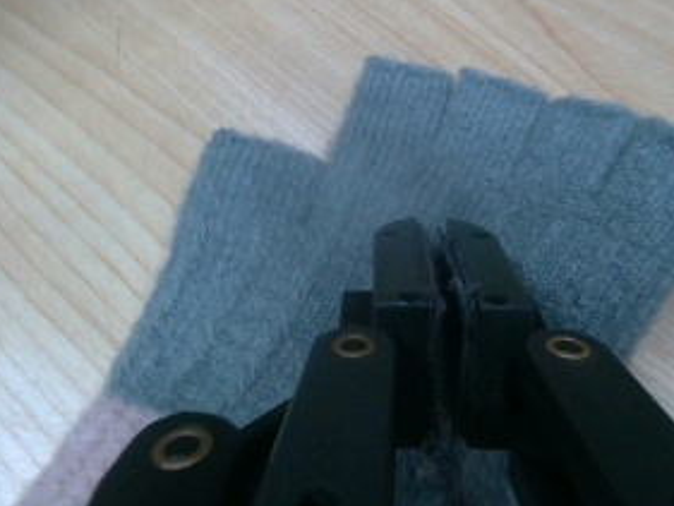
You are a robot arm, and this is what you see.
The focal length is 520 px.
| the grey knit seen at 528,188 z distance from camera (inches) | 3.8 |
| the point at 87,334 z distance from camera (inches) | 4.7 |
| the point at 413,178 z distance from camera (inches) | 4.0 |
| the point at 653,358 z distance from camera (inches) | 4.3 |
